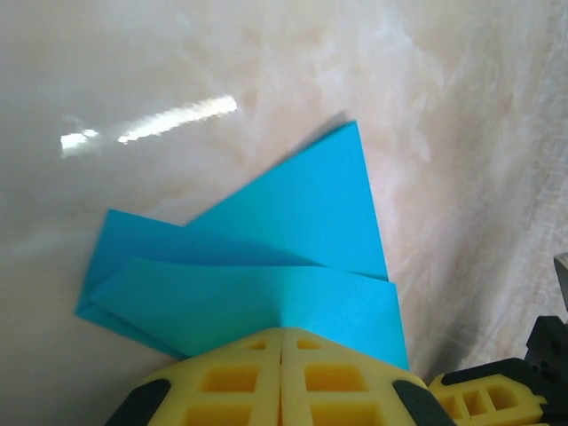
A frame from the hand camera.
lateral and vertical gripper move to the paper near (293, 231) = Right: 0.1in, up: 1.1in.
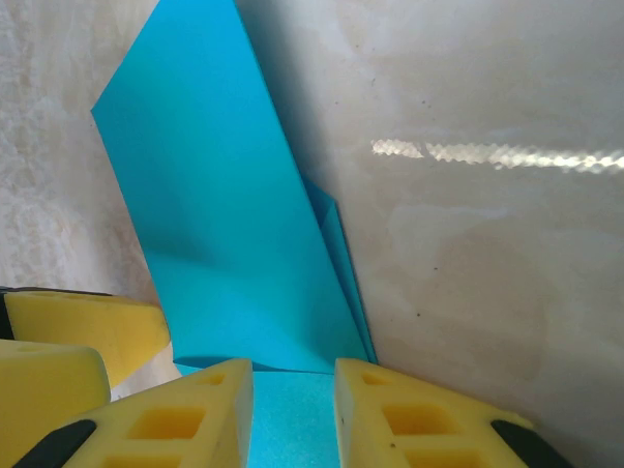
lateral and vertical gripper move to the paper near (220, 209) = Left: 0.8in, up: 1.1in.
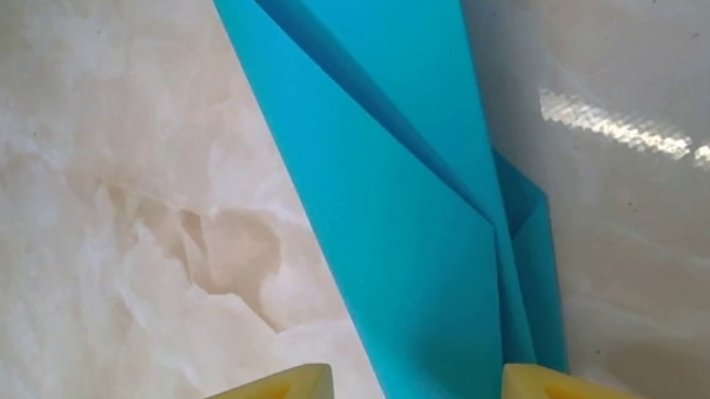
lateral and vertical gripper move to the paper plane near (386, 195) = Left: 0.2in, up: 0.9in.
